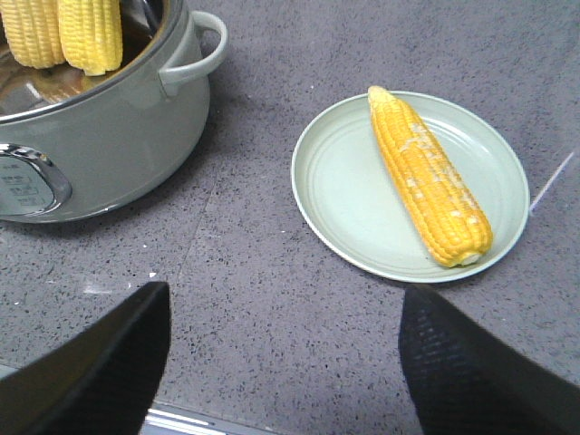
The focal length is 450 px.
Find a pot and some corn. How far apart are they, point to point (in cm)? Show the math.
Pot: at (89, 144), depth ≈ 30.3 cm
Corn: at (449, 221), depth ≈ 32.9 cm
Gap across the image ≈ 25.6 cm
Depth gap = 32.9 − 30.3 = 2.6 cm
Straight-line distance = √(gap across the image² + depth gap²) = √(25.6² + 2.6²) = 25.7 cm
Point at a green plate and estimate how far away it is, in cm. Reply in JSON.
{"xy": [345, 194], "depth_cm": 39.1}
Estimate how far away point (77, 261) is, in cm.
36.5
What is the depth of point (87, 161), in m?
0.311
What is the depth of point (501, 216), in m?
0.369
